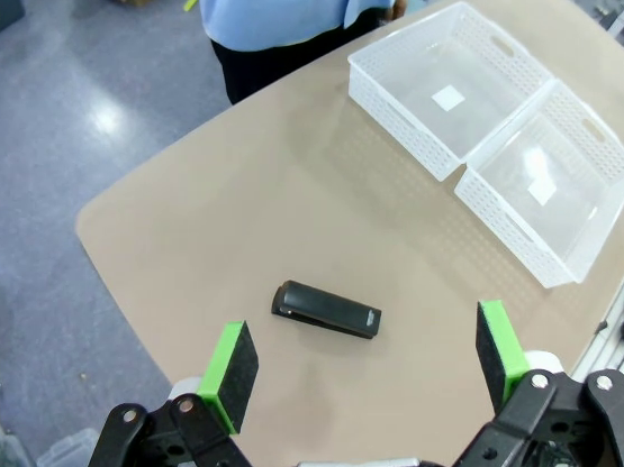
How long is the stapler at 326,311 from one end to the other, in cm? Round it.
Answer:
Around 12cm.
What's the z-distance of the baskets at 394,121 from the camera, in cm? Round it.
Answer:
Around 55cm.
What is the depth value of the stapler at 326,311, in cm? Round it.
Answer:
Around 41cm.
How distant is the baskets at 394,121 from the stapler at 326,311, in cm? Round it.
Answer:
Around 28cm.
